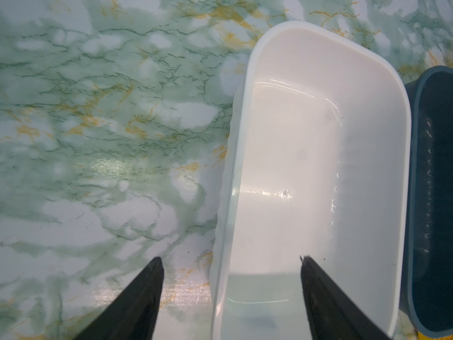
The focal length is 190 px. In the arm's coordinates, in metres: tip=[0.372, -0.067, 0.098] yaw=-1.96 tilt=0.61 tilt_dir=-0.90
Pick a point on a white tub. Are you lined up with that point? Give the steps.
White tub: at (316, 172)
Where the gripper would land, going straight down: (217, 250)
Gap right in the image ≈ 0.132 m
Gap up in the image ≈ 0.042 m
Image right, in the arm's axes = (cos(yaw), sin(yaw)) = (cos(-1.96), sin(-1.96)) = (-0.379, -0.925)
Image up, in the arm's axes = (-sin(yaw), cos(yaw)) = (0.925, -0.379)
Move = gap right × image right + gap up × image up = 0.132 × (-0.379, -0.925) + 0.042 × (0.925, -0.379) = (-0.011, -0.138) m
New position = tip + move = (0.372, -0.067) + (-0.011, -0.138) = (0.361, -0.205) m
Length of the move = √((-0.011)² + (-0.138)²) = 0.138 m
Lined up (within 0.02 m)? 0.138 ≥ 0.02, so no
